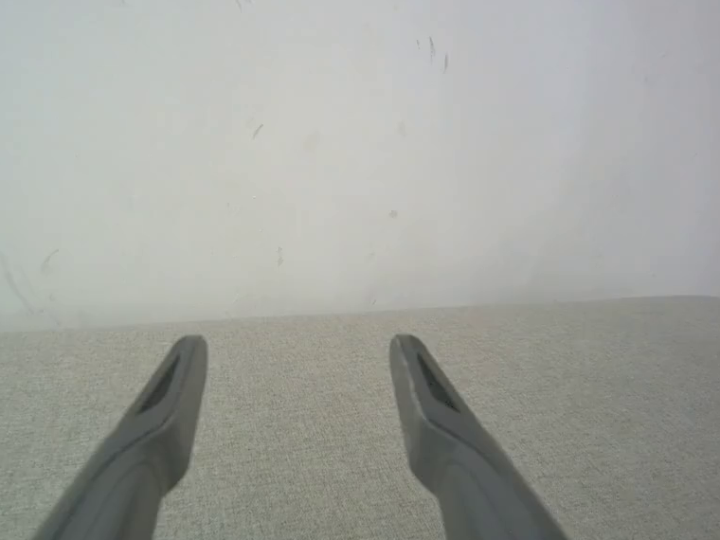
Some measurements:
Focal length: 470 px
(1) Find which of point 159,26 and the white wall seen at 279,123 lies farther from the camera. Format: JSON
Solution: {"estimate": "white wall seen at 279,123"}
